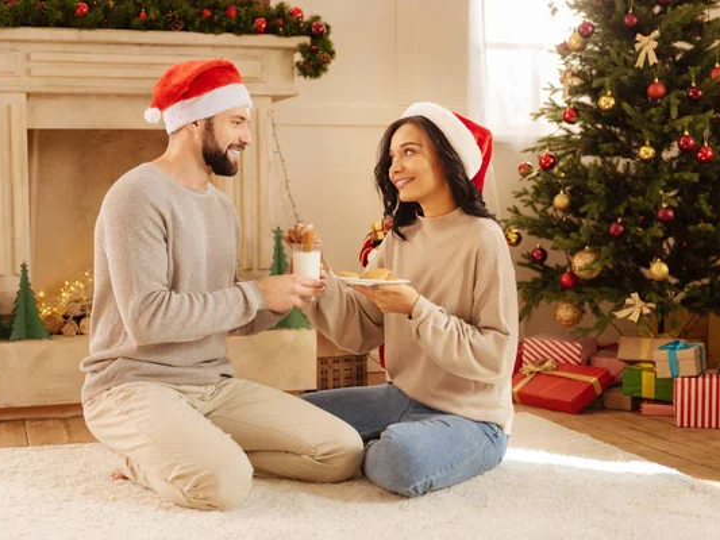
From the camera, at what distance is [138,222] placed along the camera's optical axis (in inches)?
95.8

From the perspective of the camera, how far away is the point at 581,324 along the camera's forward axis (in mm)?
4910

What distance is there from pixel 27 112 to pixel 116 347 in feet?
5.31

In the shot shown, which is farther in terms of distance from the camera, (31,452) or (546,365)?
(546,365)

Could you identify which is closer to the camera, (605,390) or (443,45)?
(605,390)

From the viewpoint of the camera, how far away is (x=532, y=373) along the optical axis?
408cm

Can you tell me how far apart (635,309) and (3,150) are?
246 cm

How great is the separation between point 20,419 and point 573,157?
7.81ft

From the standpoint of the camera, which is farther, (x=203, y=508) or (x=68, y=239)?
(x=68, y=239)

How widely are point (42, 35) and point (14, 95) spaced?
0.24 m

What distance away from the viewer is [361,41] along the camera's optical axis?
4.74m

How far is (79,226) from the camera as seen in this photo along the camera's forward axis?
14.0ft

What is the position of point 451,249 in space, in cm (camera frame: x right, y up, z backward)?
(25, 6, -271)

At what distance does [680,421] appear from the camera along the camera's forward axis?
3552mm

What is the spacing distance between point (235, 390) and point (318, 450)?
284 mm

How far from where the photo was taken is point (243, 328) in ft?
9.27

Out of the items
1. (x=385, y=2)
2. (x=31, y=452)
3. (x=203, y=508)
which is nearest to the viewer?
(x=203, y=508)

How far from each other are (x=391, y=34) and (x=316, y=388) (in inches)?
71.1

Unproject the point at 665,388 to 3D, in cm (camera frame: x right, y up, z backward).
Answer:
(115, -44, -376)

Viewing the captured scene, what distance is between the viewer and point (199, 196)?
263 centimetres

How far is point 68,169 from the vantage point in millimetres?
4249

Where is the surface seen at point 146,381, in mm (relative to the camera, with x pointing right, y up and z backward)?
(-534, -279, -2512)

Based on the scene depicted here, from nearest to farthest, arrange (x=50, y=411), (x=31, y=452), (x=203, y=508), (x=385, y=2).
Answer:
(x=203, y=508), (x=31, y=452), (x=50, y=411), (x=385, y=2)
